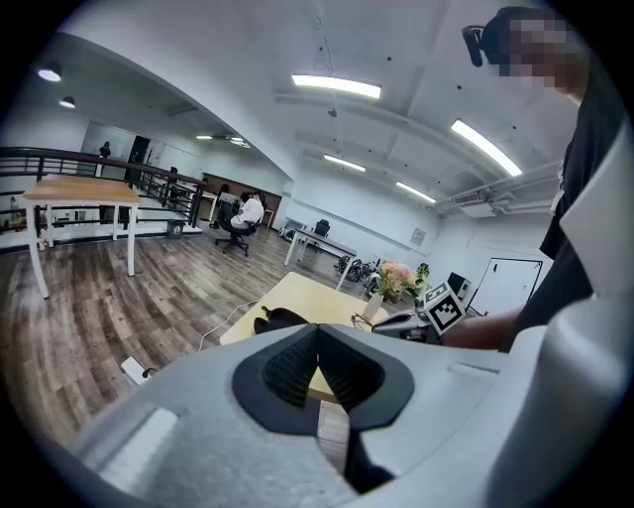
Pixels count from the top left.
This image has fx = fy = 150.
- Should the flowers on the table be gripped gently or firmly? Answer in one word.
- Gently
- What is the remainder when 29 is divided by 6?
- The remainder is 5.
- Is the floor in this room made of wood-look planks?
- Yes, it is.
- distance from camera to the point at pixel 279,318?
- 1.4 feet.
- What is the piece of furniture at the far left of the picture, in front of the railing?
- It is a table with a wooden top and white legs.
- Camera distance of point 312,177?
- 17.7 feet.
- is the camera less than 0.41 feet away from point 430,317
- No.
